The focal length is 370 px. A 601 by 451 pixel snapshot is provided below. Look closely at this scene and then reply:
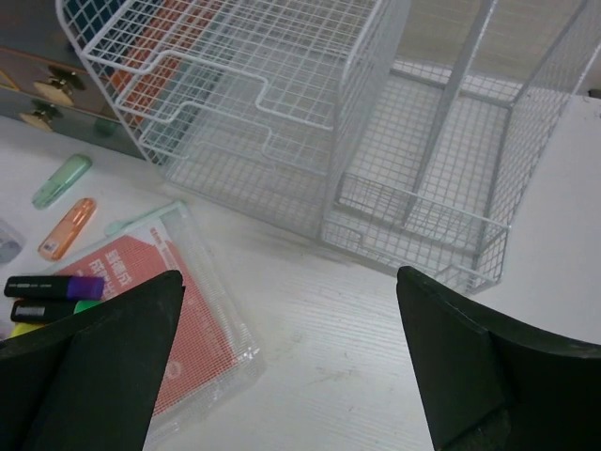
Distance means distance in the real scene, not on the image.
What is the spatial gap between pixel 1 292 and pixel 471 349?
51.7 cm

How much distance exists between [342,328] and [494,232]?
0.720ft

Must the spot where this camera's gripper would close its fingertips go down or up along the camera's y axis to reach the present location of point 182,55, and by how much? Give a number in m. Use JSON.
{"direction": "up", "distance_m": 0.155}

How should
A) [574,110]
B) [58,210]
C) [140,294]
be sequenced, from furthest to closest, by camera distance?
[574,110], [58,210], [140,294]

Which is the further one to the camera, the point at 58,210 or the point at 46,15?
the point at 58,210

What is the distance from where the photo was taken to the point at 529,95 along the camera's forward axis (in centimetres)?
50.8

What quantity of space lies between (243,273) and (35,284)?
232 millimetres

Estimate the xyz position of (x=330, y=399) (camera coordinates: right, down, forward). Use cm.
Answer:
(2.8, 17.5, 37.7)

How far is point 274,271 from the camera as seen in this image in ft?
1.422

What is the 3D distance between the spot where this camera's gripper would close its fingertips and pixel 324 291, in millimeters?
281

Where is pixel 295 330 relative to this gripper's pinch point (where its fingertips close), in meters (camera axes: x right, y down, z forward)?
(-0.003, 0.092, 0.257)

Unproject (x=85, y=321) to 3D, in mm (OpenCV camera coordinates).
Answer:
(-54, 23, 91)

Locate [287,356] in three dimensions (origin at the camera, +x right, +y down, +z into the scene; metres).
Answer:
(-0.016, 0.137, 0.395)

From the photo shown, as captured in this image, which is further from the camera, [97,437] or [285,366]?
[285,366]

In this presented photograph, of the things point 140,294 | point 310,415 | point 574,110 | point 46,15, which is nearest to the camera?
point 140,294

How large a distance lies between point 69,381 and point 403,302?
10.8 centimetres

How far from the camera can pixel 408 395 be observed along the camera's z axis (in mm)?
379

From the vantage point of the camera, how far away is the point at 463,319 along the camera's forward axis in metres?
0.090

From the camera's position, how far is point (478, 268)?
43.1 cm

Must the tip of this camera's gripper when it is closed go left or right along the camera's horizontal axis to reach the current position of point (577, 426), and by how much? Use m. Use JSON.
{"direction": "right", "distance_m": 0.047}

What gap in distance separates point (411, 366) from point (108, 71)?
420 millimetres

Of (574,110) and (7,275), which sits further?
(574,110)

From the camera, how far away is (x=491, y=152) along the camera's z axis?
1.641ft

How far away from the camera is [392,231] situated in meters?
0.451

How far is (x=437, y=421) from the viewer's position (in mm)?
107

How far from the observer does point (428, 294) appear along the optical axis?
113 mm

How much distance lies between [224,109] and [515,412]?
0.527 meters
